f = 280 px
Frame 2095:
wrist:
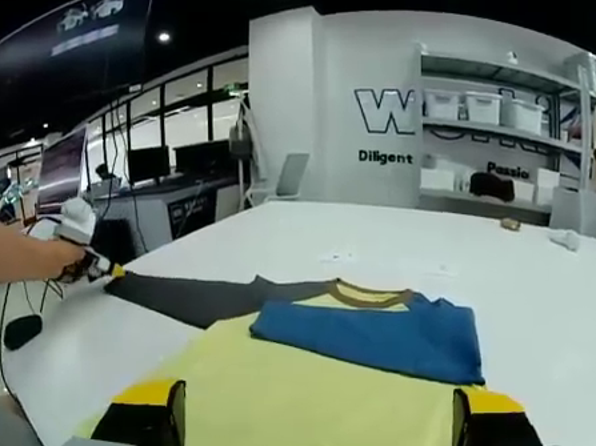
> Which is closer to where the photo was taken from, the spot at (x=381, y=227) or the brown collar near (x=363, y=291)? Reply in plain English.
Of the spot at (x=381, y=227) and the brown collar near (x=363, y=291), the one in front from the camera's view is the brown collar near (x=363, y=291).
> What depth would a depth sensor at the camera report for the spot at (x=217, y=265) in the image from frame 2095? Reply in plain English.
The depth of the spot at (x=217, y=265) in the image from frame 2095 is 0.58 metres.
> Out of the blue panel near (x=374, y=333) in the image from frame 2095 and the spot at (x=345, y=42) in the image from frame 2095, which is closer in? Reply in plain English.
Depth-wise, of the blue panel near (x=374, y=333) in the image from frame 2095 and the spot at (x=345, y=42) in the image from frame 2095, the nearer is the blue panel near (x=374, y=333) in the image from frame 2095.
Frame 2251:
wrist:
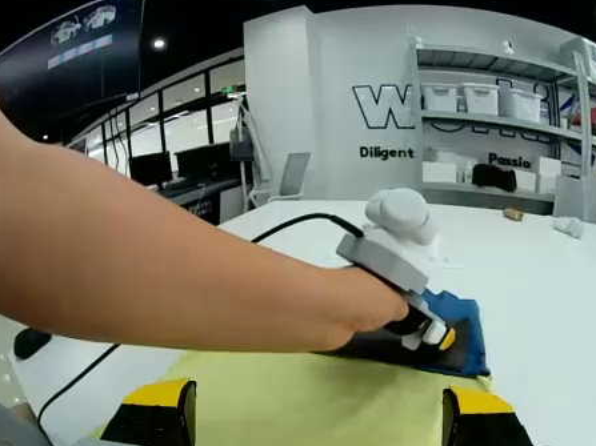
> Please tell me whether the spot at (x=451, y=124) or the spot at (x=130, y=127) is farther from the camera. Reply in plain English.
As for the spot at (x=451, y=124) and the spot at (x=130, y=127), the farther away is the spot at (x=130, y=127).
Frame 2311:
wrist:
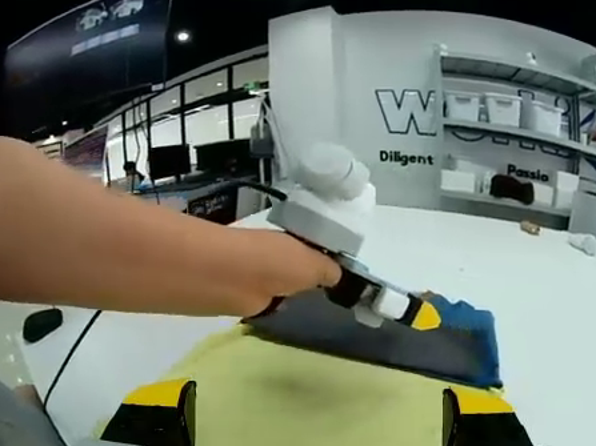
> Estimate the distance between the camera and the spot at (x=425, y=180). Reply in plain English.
The distance from the camera to the spot at (x=425, y=180) is 2.50 metres.
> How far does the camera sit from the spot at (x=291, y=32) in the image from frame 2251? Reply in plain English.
The camera depth at the spot at (x=291, y=32) in the image from frame 2251 is 2.38 metres.
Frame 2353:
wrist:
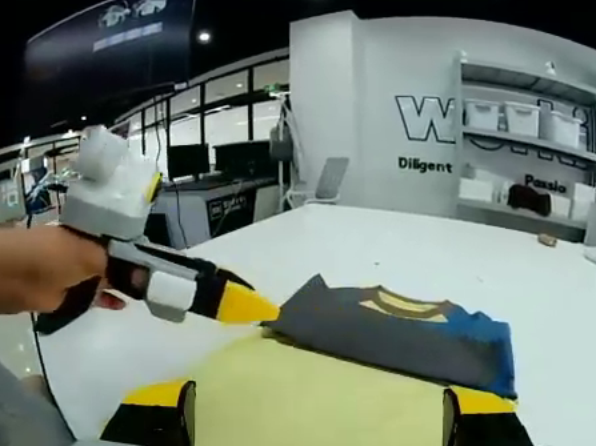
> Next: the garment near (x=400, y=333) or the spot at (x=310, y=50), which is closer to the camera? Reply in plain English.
Of the garment near (x=400, y=333) and the spot at (x=310, y=50), nearest the camera position is the garment near (x=400, y=333).
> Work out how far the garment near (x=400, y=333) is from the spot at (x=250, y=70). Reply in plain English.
In the real scene, the garment near (x=400, y=333) and the spot at (x=250, y=70) are separated by 4.24 metres, point to point.
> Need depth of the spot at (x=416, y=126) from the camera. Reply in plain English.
The camera depth at the spot at (x=416, y=126) is 2.45 metres.
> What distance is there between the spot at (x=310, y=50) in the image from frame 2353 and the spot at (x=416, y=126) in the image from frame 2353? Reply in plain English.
The real-world distance between the spot at (x=310, y=50) in the image from frame 2353 and the spot at (x=416, y=126) in the image from frame 2353 is approximately 1.32 metres.
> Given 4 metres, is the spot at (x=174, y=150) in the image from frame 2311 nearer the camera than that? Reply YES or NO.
YES
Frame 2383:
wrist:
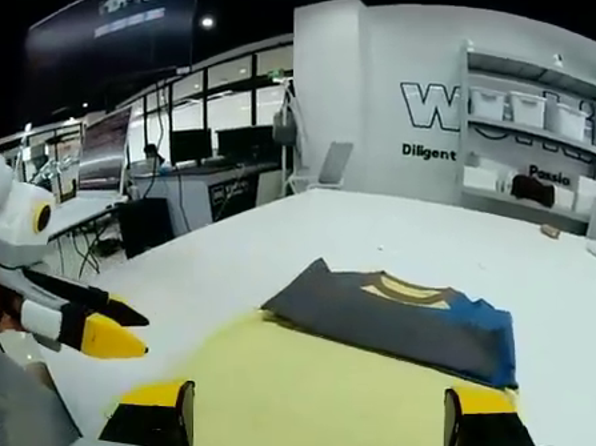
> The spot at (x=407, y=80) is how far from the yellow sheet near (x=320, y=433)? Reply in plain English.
The 3D distance between the yellow sheet near (x=320, y=433) and the spot at (x=407, y=80) comes to 2.88 metres.
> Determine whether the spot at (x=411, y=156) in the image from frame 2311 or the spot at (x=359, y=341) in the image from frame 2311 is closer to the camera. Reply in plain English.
In the depth comparison of the spot at (x=411, y=156) in the image from frame 2311 and the spot at (x=359, y=341) in the image from frame 2311, the closer one is the spot at (x=359, y=341) in the image from frame 2311.
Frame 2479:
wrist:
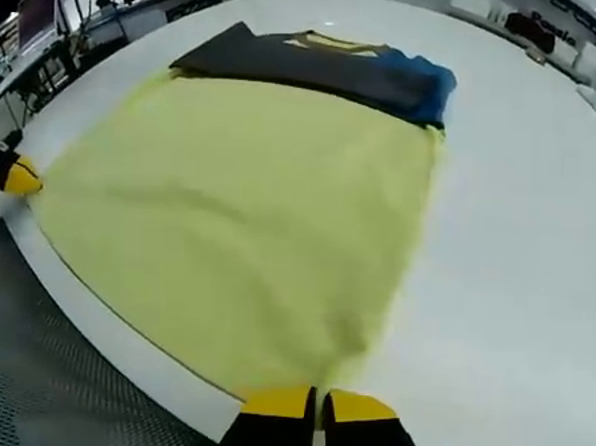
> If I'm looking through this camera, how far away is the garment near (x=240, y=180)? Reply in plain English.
From the lens, the garment near (x=240, y=180) is about 0.19 metres away.
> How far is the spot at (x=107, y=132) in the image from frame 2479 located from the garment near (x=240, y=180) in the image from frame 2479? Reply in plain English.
Taking depth into account, the spot at (x=107, y=132) in the image from frame 2479 and the garment near (x=240, y=180) in the image from frame 2479 are 0.20 metres apart.
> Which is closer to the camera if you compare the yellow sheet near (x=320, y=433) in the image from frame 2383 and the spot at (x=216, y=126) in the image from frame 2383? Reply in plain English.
Between the yellow sheet near (x=320, y=433) in the image from frame 2383 and the spot at (x=216, y=126) in the image from frame 2383, the lens is nearest to the yellow sheet near (x=320, y=433) in the image from frame 2383.
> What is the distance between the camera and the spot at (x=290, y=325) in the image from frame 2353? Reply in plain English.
The spot at (x=290, y=325) in the image from frame 2353 appears at a camera distance of 0.35 metres.
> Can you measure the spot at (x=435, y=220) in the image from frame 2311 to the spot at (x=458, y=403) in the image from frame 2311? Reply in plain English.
The Euclidean distance from the spot at (x=435, y=220) in the image from frame 2311 to the spot at (x=458, y=403) in the image from frame 2311 measures 0.93 metres.
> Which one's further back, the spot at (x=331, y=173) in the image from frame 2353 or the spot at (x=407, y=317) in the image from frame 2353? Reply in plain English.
When the spot at (x=331, y=173) in the image from frame 2353 and the spot at (x=407, y=317) in the image from frame 2353 are compared by camera distance, the farther is the spot at (x=331, y=173) in the image from frame 2353.
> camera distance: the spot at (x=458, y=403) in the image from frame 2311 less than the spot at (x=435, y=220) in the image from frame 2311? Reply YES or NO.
YES
